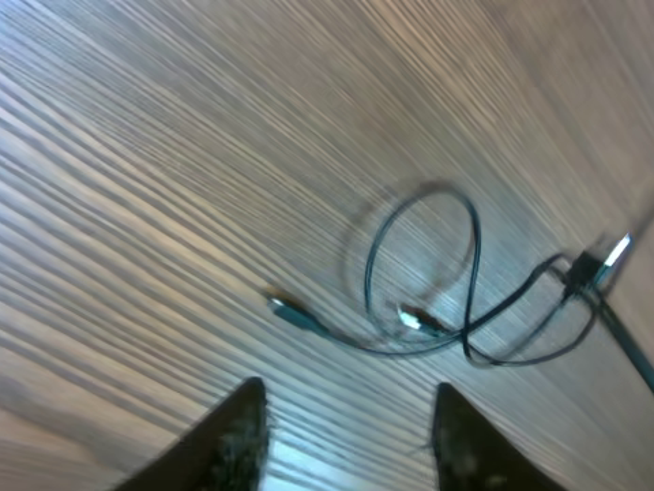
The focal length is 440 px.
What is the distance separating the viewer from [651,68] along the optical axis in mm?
281

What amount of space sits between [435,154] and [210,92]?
0.12 metres

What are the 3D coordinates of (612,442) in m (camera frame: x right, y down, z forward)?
(0.288, 0.199, 0.423)

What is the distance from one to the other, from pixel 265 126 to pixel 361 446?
0.735 feet

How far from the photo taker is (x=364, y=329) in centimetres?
27.2

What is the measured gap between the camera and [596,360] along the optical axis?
14.44 inches

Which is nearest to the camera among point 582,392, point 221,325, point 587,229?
point 221,325

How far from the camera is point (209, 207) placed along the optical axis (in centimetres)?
21.7

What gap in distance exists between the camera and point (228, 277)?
0.760 ft

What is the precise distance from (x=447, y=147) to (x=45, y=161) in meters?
0.20

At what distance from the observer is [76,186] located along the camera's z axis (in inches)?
7.70

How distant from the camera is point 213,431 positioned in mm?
69

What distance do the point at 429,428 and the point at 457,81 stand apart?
0.24 meters

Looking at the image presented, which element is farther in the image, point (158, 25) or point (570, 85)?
point (570, 85)

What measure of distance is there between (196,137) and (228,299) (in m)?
0.08

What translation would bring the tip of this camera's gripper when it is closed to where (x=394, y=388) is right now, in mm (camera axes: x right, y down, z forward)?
(41, 62, 201)

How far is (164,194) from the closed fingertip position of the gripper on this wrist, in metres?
0.15

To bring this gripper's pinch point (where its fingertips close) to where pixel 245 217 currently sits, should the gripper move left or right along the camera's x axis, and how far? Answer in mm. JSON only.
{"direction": "left", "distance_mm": 45}

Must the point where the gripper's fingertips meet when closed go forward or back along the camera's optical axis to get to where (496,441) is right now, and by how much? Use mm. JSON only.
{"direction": "back", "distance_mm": 29}

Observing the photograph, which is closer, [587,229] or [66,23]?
[66,23]

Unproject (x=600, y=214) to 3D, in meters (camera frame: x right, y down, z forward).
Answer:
(0.200, -0.022, 0.309)

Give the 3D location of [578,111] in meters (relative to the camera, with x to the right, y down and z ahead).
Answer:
(0.161, -0.086, 0.272)

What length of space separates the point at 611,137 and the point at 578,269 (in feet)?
0.32

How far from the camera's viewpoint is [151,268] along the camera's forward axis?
0.22 meters

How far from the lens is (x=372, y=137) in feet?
0.76

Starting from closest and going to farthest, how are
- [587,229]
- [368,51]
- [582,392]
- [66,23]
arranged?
[66,23] < [368,51] < [587,229] < [582,392]

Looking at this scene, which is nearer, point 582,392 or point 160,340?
point 160,340
